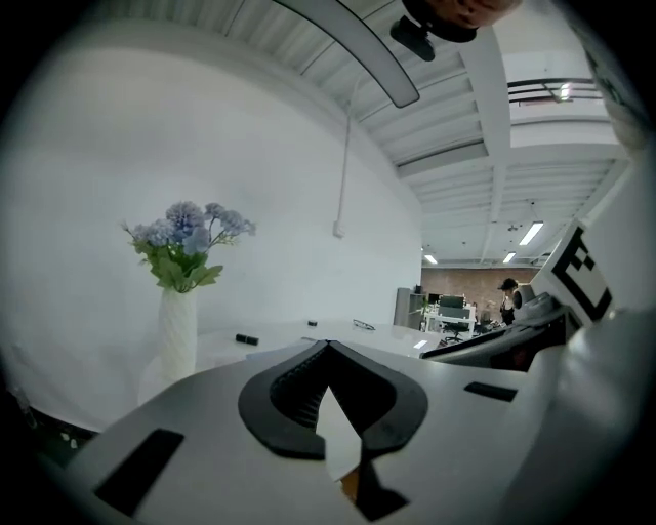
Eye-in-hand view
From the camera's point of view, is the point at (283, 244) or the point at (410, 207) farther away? the point at (410, 207)
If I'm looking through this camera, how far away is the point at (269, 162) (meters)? 0.679 metres
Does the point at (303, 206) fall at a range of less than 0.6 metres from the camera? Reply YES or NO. NO
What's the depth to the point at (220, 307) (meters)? 0.541 metres
